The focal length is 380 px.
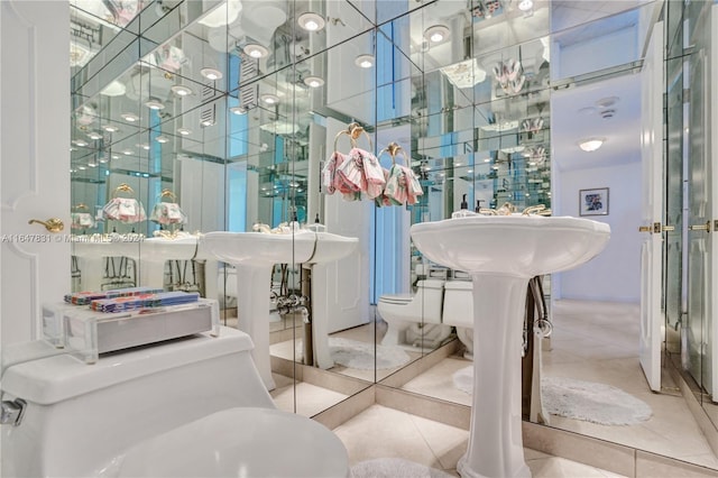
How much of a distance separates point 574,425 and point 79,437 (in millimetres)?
1896

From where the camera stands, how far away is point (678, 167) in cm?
201

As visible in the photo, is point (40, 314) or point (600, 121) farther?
point (600, 121)

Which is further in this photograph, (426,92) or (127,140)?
(426,92)

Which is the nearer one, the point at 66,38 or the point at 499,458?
the point at 66,38

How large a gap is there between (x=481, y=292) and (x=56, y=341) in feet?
4.53

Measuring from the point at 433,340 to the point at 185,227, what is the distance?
1676 mm

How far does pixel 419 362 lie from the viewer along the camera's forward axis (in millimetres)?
2387

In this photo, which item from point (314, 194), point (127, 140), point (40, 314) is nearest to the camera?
point (40, 314)

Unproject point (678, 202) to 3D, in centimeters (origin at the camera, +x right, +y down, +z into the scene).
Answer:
(169, -19, 199)

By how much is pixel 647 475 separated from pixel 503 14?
251 centimetres

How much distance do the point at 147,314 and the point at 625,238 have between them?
2.87 m

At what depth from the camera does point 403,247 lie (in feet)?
8.09

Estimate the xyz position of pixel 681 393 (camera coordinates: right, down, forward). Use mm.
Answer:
(1607, 769, 1869)

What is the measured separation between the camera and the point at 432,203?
2.46 metres

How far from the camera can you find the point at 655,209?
191 centimetres

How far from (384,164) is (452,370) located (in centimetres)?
136

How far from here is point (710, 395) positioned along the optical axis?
162cm

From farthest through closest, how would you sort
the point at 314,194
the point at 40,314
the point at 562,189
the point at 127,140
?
the point at 562,189, the point at 314,194, the point at 127,140, the point at 40,314

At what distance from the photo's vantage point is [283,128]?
189 cm

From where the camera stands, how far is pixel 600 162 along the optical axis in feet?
8.23

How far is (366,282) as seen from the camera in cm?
236

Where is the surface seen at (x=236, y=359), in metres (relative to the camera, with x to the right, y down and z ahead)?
(-0.35, 0.35, 1.08)
